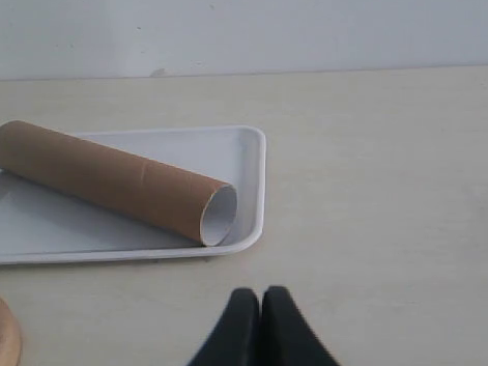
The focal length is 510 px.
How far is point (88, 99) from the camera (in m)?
0.670
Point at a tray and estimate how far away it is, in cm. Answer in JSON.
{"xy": [249, 147], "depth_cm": 51.6}
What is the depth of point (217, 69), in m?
0.693
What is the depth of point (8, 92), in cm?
71.1
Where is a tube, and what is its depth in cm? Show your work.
Pixel: (110, 180)
Edge pixels: (102, 207), (123, 150)
Size in the image = sqrt((123 - 102)**2 + (207 - 150)**2) = 61 px
Real size ~ 5.1 cm
Distance from the camera = focal length * real size / size in the image = 510 * 5.1 / 61 = 42.6 cm
